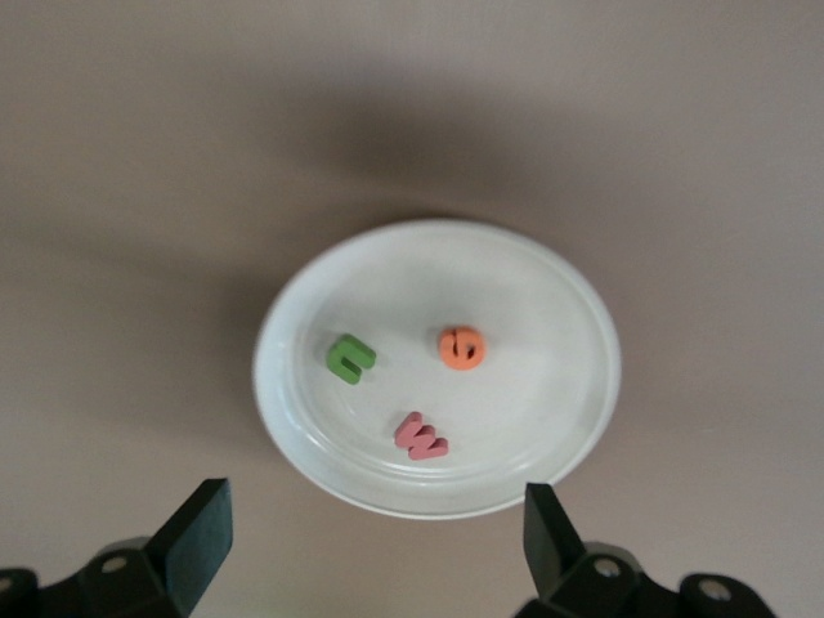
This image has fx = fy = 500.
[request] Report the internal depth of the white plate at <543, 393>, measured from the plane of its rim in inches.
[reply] 0.8
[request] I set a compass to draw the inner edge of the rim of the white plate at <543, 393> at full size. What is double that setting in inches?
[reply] 7.5
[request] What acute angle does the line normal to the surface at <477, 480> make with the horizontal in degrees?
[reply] 63
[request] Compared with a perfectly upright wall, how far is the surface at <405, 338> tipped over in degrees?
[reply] 89
